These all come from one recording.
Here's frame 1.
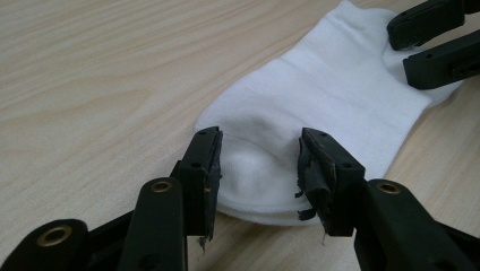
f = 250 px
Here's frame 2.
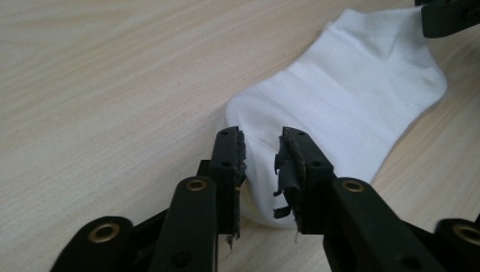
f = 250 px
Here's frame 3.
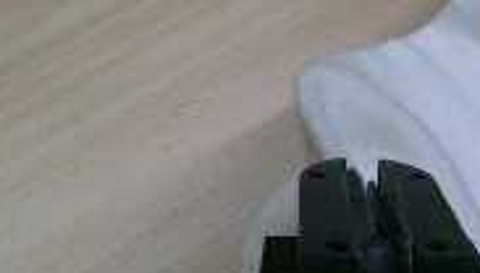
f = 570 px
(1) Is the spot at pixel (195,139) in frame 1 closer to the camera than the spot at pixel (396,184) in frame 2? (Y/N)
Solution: Y.
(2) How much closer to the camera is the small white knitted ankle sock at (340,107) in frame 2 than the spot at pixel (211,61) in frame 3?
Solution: 31 millimetres.
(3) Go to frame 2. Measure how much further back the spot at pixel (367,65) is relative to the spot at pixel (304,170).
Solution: 102 millimetres.
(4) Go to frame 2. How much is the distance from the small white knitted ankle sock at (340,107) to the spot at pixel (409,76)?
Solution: 68 millimetres.
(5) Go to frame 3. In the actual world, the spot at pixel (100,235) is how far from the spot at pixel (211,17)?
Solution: 86 millimetres.
